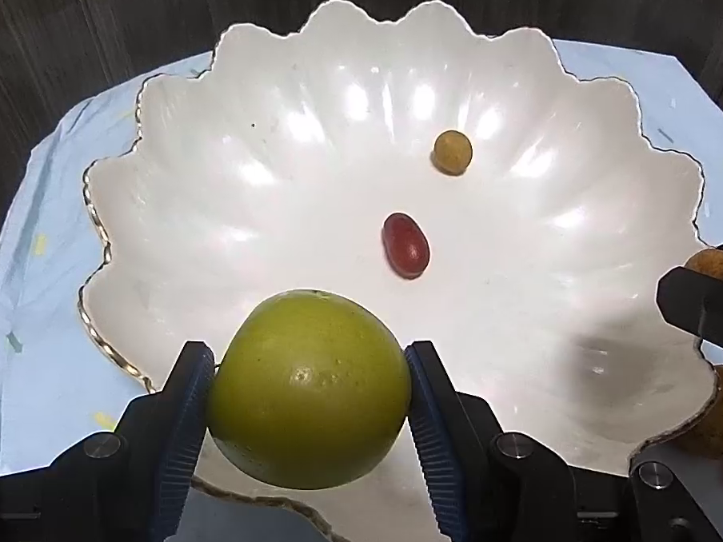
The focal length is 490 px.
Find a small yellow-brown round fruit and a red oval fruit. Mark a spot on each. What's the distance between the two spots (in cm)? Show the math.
Small yellow-brown round fruit: pixel (451, 153), depth ≈ 25.8 cm
Red oval fruit: pixel (405, 245), depth ≈ 22.3 cm
Gap in the image plane ≈ 5.9 cm
Depth gap = 25.8 - 22.3 = 3.5 cm
Distance = √(gap in the image plane² + depth gap²) = √(5.9² + 3.5²) = 6.9 cm
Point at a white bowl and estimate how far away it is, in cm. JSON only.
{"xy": [593, 165], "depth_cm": 23.8}
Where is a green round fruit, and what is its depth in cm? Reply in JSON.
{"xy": [309, 392], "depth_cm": 9.0}
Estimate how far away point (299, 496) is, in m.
0.130
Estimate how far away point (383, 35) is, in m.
0.275
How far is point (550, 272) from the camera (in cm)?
22.7
